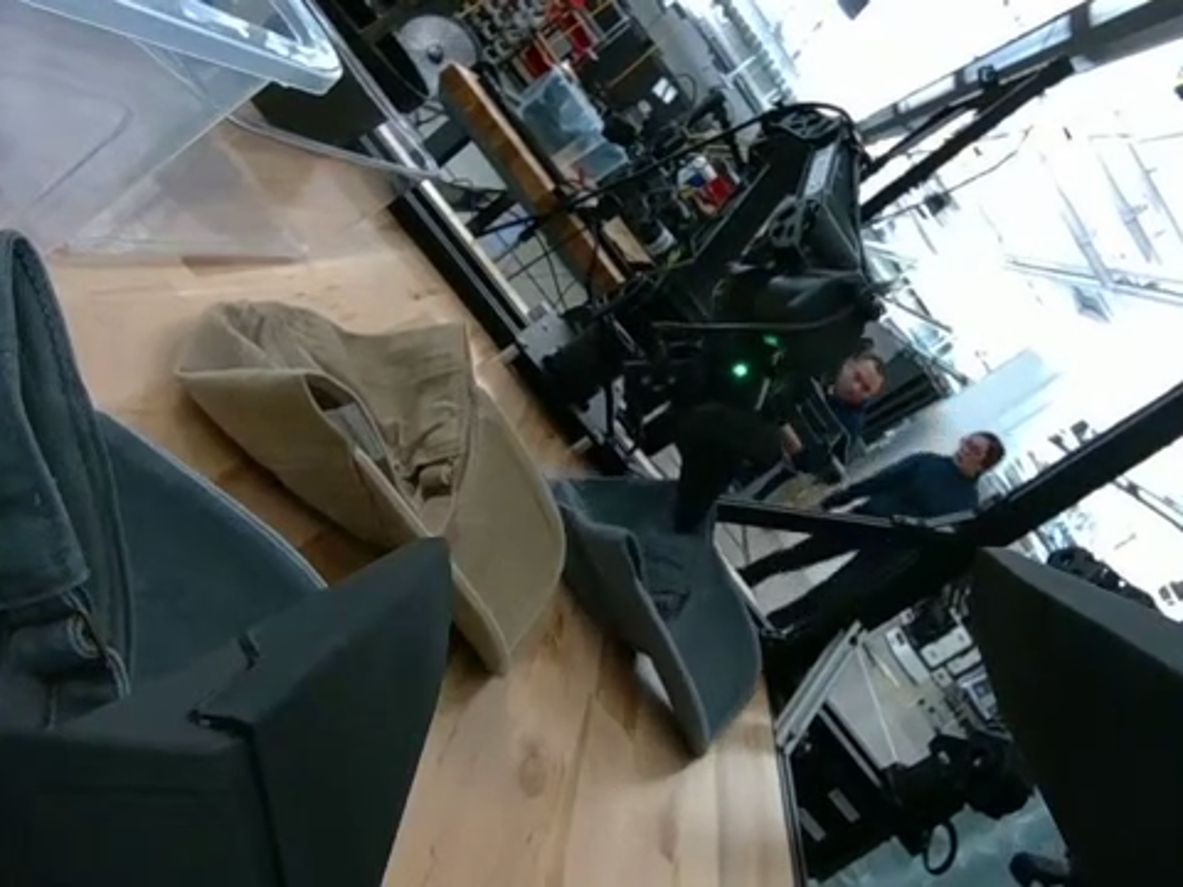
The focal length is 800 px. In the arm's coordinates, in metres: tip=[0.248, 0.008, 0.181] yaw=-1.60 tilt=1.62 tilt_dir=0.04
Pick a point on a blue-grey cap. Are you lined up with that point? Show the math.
Blue-grey cap: pixel (23, 516)
Going straight down, the gripper lands: below the image
Offset right in the image ≈ -0.089 m
Offset up in the image ≈ 0.088 m
Image right, in the arm's axes = (cos(yaw), sin(yaw)) = (cos(-1.60), sin(-1.60)) = (-0.029, -1.000)
Image up, in the arm's axes = (-sin(yaw), cos(yaw)) = (1.000, -0.029)
Move = offset right * image right + offset up * image up = -0.089 * (-0.029, -1.000) + 0.088 * (1.000, -0.029) = (0.091, 0.086) m
Goal = tip + move = (0.248, 0.008) + (0.091, 0.086) = (0.339, 0.094) m
Distance to move = sqrt(0.091^2 + 0.086^2) = 0.125 m
Lined up (within 0.02 m)? 0.125 >= 0.02, so no
